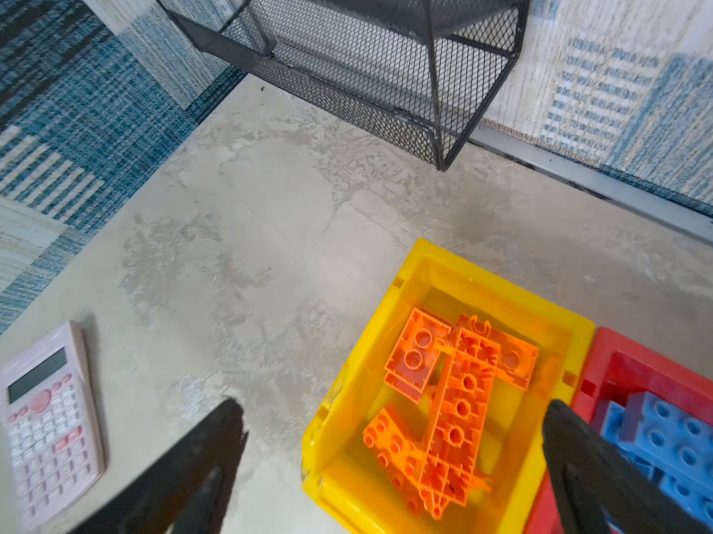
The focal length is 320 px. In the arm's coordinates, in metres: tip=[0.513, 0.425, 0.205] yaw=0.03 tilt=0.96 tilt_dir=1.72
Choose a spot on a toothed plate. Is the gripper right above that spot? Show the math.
Toothed plate: at (462, 408)
Where the gripper would land: (424, 426)
Gap right in the image ~ 0.026 m
Gap up in the image ~ 0.009 m
Image right, in the arm's axes = (cos(yaw), sin(yaw)) = (cos(0.03), sin(0.03)) = (1.000, 0.030)
Image up, in the arm's axes = (-sin(yaw), cos(yaw)) = (-0.030, 1.000)
Move = gap right * image right + gap up * image up = 0.026 * (1.000, 0.030) + 0.009 * (-0.030, 1.000) = (0.026, 0.010) m
Target = tip + move = (0.513, 0.425) + (0.026, 0.010) = (0.539, 0.435) m
Length of the move = sqrt(0.026**2 + 0.010**2) = 0.028 m
Lined up (within 0.02 m)? 0.028 >= 0.02, so no
